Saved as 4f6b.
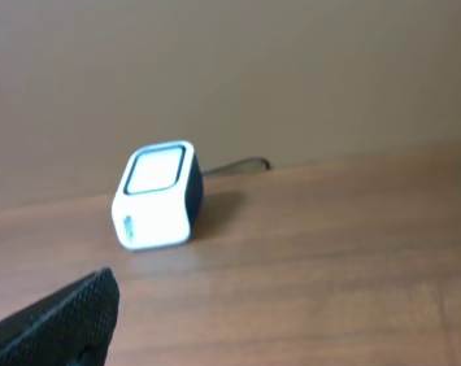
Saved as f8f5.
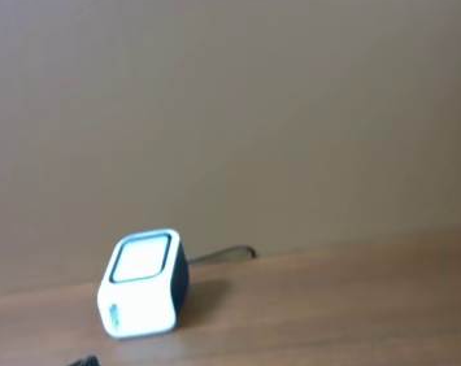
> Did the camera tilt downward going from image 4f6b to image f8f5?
no
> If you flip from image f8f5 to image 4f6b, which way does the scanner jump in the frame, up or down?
up
